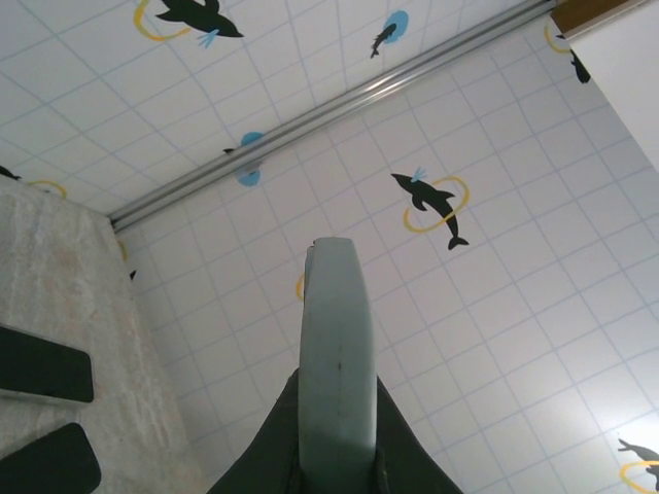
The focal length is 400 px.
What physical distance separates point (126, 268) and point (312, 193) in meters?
0.366

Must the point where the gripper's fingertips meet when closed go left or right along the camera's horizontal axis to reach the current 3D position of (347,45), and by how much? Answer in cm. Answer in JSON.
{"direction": "right", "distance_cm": 3.0}

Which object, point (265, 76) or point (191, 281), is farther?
point (191, 281)

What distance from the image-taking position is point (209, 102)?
0.629m

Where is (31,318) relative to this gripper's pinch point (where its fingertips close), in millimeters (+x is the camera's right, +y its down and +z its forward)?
(-349, 48, 372)

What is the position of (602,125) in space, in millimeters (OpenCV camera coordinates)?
(512, -231, 744)

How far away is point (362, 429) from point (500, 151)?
79.2cm

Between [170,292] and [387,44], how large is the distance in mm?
607

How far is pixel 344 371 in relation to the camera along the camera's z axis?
0.065m

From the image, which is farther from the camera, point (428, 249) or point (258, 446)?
point (428, 249)

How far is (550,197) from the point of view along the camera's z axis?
73.4cm

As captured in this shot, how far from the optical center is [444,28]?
0.730 meters

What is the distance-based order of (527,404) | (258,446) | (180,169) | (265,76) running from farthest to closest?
(180,169) > (527,404) > (265,76) > (258,446)

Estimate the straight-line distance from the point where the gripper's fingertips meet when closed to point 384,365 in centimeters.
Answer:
65.3

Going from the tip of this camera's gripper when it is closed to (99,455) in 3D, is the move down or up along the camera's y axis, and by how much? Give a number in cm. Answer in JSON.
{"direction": "down", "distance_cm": 20.8}

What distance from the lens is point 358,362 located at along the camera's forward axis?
0.065 metres

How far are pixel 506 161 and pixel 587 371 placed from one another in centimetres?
39.5

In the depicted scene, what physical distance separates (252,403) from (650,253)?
0.753m

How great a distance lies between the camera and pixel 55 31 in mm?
421

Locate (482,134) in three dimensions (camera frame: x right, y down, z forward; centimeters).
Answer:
(29.3, -21.9, 76.6)

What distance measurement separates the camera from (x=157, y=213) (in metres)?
0.803

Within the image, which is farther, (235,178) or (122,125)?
(235,178)

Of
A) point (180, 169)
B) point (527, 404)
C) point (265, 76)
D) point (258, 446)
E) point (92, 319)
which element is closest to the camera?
point (258, 446)

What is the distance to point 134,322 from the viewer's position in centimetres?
66.4

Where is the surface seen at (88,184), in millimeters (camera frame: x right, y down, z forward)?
(-405, -108, 674)

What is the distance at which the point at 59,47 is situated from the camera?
0.438 metres

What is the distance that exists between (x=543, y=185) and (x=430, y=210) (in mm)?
210
